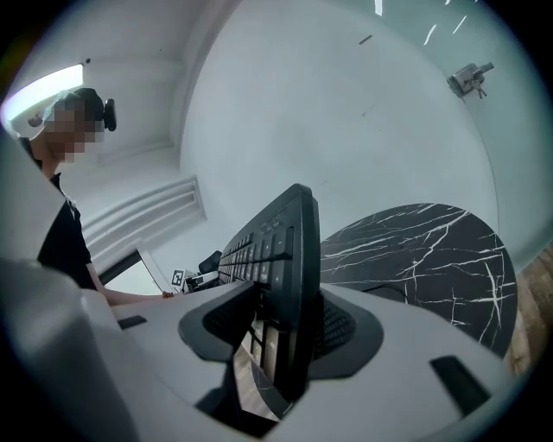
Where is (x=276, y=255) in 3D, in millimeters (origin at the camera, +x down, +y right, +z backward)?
(26, -2, -92)

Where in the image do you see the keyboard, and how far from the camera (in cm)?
(290, 249), 8.6 cm

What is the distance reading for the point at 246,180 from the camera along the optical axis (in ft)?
3.328

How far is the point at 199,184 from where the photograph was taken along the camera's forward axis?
60.84 inches

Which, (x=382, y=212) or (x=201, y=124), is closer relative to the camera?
(x=382, y=212)

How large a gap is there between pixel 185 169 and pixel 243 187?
1.306 meters

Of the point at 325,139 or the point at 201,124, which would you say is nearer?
the point at 325,139

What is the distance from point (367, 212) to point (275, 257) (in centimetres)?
70.1

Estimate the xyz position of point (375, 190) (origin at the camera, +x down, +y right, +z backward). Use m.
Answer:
(-0.144, 0.472, -0.542)

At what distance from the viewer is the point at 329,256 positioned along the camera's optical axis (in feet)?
1.842

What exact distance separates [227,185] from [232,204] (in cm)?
19.9

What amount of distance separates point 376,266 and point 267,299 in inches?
15.20

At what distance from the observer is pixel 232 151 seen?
95.5cm

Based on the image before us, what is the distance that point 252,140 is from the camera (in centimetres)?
81.0

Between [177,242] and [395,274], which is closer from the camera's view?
[395,274]

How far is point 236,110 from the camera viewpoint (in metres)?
0.762

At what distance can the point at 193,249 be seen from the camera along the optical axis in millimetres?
1655

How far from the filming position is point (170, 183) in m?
1.265
